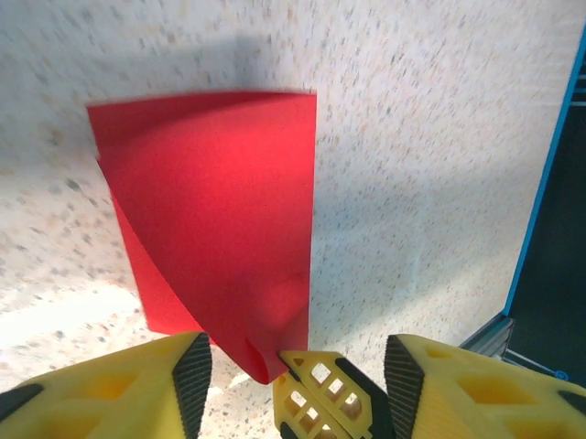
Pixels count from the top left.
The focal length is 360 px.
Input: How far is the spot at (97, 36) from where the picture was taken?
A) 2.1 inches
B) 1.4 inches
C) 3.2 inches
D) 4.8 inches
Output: D
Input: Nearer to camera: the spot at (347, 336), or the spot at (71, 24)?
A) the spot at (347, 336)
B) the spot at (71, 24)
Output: B
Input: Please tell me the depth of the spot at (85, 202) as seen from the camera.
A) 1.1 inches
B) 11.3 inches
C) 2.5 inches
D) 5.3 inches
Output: D
